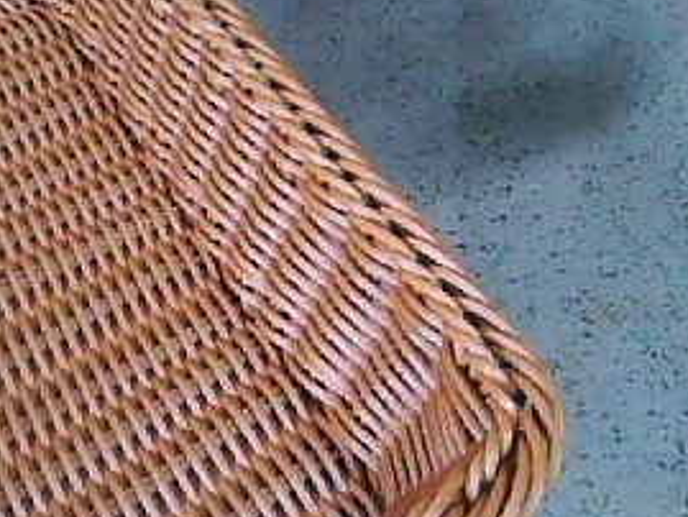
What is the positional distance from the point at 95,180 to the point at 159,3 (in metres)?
0.060

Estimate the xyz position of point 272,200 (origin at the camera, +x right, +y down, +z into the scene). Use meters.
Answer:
(-0.020, -0.016, 0.350)

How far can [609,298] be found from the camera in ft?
1.223

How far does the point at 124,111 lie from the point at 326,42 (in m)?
0.081

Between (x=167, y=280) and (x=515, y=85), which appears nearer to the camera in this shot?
(x=167, y=280)

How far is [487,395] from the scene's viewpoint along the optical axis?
285 mm

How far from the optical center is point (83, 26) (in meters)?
0.440

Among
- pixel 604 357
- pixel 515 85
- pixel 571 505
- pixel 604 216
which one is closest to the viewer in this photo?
pixel 571 505

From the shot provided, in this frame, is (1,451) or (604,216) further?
(604,216)

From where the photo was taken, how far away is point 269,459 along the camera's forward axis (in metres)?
0.335

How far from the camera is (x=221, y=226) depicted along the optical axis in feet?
1.235

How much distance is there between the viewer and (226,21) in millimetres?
367

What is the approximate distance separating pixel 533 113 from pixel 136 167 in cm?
13.4

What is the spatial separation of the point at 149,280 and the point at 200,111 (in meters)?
0.053

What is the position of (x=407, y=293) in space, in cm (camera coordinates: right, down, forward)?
(1.6, 0.8, 30.9)

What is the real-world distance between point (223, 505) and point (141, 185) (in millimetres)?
116

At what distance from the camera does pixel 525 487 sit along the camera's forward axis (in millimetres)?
268

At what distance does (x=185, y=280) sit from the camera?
0.376m

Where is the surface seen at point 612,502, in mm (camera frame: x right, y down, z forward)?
(70, 63, 333)

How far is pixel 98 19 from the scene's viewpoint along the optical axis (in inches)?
16.99

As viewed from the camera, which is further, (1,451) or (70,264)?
(70,264)

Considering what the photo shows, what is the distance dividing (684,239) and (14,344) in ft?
0.660

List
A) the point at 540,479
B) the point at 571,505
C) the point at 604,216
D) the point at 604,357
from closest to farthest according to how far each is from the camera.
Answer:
the point at 540,479 → the point at 571,505 → the point at 604,357 → the point at 604,216
